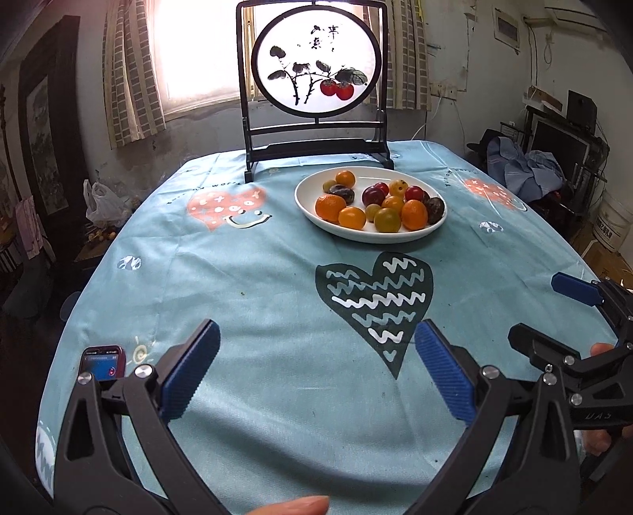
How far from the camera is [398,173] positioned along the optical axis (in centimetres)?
46.8

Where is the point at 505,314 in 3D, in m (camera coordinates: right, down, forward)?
(0.228, 0.077, 0.221)

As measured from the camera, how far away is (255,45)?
16.13 inches

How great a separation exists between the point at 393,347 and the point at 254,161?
52.7 centimetres

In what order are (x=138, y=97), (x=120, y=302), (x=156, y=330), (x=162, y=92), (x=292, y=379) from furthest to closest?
(x=162, y=92) → (x=138, y=97) → (x=120, y=302) → (x=156, y=330) → (x=292, y=379)

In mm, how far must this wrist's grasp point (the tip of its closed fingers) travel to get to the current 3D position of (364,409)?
111

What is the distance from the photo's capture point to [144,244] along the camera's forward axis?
337 millimetres

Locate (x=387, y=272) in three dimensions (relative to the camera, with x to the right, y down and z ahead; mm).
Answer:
(88, 26, 292)

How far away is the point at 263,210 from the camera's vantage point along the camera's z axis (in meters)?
0.42

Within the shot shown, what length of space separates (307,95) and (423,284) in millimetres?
491

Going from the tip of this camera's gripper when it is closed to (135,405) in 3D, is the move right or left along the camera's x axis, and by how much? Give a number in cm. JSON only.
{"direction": "left", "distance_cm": 5.4}

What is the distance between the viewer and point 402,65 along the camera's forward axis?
0.79 meters

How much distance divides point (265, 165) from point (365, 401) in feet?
1.91

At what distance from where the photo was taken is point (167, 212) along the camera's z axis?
0.40 m

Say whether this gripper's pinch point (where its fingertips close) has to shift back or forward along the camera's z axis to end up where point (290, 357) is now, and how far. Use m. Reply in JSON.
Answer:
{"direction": "forward", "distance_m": 0.081}

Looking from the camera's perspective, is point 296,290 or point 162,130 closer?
point 296,290

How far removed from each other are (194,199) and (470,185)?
61.0cm

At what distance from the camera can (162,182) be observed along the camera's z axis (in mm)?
1118

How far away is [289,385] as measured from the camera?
0.618ft

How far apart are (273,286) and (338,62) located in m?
0.51

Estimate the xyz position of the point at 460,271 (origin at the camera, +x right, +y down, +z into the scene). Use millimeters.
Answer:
(192, 27, 283)

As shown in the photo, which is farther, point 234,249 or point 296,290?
point 234,249

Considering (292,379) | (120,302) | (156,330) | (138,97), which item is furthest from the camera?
(138,97)

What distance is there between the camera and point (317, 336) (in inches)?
9.03

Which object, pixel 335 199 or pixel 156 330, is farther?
pixel 335 199

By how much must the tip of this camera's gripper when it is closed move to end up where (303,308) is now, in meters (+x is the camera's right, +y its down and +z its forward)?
(-0.014, 0.027, 0.127)

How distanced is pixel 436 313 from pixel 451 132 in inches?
53.16
